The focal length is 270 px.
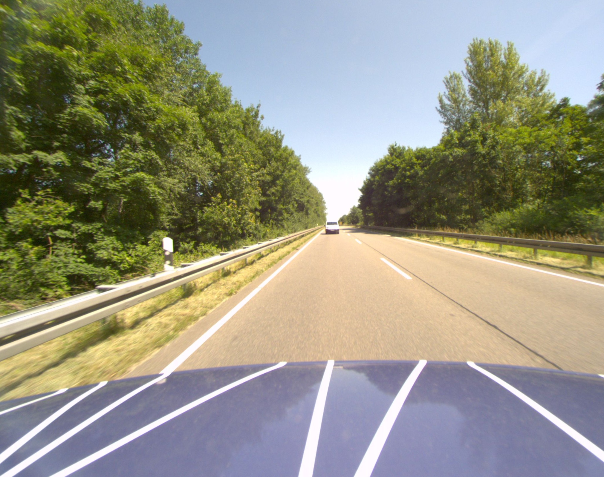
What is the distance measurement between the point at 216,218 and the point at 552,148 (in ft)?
91.9

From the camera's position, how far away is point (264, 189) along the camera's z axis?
29.6 meters

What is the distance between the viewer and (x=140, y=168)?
10457 mm

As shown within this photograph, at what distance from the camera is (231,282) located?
784 cm

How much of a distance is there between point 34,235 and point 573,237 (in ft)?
66.7

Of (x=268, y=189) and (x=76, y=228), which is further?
(x=268, y=189)

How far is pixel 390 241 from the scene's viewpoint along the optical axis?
20.1 m

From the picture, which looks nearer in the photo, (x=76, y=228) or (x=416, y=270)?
(x=416, y=270)

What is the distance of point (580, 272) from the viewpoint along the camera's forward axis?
22.5ft

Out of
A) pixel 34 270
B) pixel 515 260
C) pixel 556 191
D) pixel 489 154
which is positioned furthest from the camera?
pixel 556 191

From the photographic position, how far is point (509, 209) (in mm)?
19370

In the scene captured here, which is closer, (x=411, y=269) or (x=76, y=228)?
(x=411, y=269)

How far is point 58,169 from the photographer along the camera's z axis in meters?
9.93

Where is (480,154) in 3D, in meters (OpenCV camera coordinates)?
(14.73, -6.86, 20.56)

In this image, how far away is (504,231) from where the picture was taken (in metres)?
16.3

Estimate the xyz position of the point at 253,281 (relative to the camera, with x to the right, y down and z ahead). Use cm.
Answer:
(-130, 117, 784)

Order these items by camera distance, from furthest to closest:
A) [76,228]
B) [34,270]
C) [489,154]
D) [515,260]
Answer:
[489,154] > [76,228] > [515,260] > [34,270]

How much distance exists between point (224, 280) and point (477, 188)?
29.3m

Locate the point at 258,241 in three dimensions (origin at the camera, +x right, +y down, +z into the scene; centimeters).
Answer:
(-387, 25, 2615)

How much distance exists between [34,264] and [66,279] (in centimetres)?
161

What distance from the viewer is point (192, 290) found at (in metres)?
5.94

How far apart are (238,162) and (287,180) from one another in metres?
12.1

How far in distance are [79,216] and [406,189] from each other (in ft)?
107
